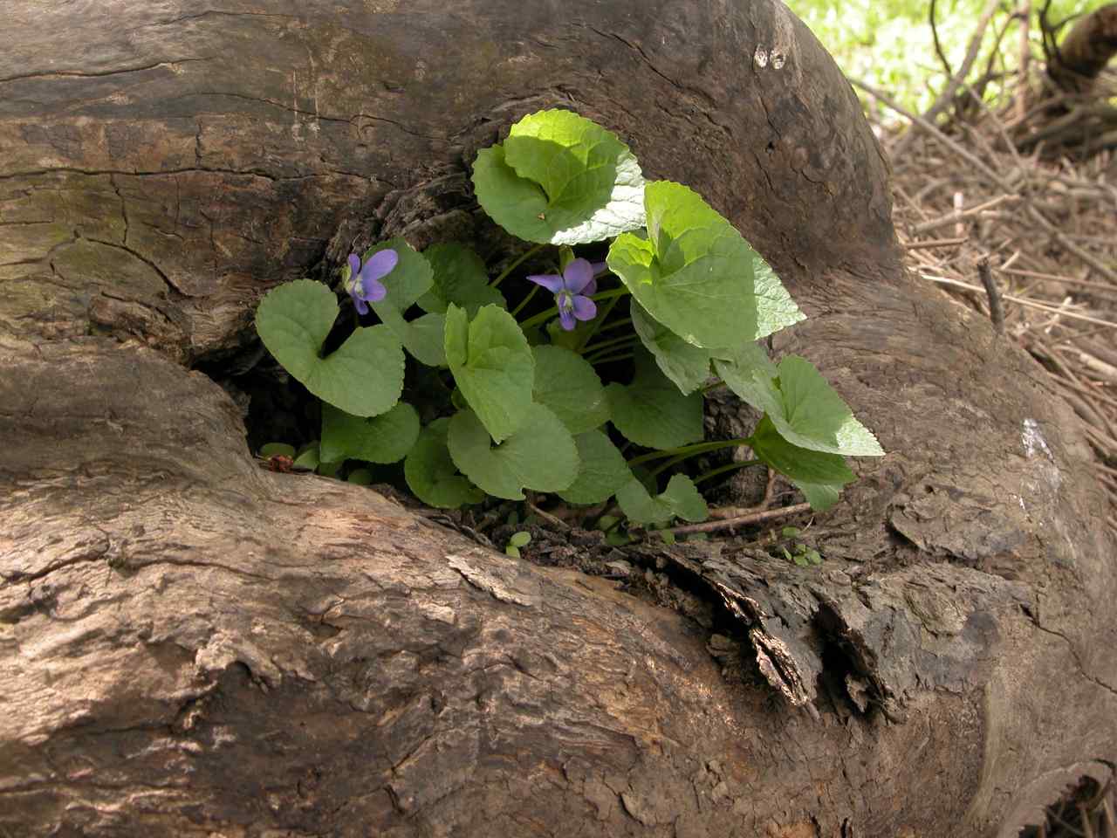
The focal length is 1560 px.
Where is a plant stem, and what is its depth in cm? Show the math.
Pixel: (689, 449)
Edges: (628, 462), (750, 438)
Apparent span = sqrt((750 - 628)**2 + (462 - 438)**2) = 124 px
Real span ~ 4.1 cm
Distance from the camera = focal length * real span / apparent span = 1560 * 4.1 / 124 = 51.6 cm
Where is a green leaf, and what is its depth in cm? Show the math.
Pixel: (699, 272)
Edges: (648, 230), (775, 331)
Apparent span = sqrt((775 - 648)**2 + (331 - 230)**2) = 162 px
Real span ~ 4.9 cm
Distance from the camera = focal length * real span / apparent span = 1560 * 4.9 / 162 = 47.2 cm
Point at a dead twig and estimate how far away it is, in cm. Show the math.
Pixel: (738, 519)
Edges: (656, 532), (810, 507)
Apparent span = sqrt((810 - 656)**2 + (532 - 507)**2) = 156 px
Real span ~ 5.3 cm
Distance from the camera = focal length * real span / apparent span = 1560 * 5.3 / 156 = 53.0 cm
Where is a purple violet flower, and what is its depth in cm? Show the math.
Pixel: (572, 291)
Edges: (566, 266), (579, 319)
Apparent span = sqrt((579 - 566)**2 + (319 - 266)**2) = 55 px
Real span ~ 1.7 cm
Distance from the camera = focal length * real span / apparent span = 1560 * 1.7 / 55 = 48.2 cm
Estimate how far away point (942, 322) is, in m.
0.597
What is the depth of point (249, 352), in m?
0.476
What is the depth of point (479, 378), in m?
0.459
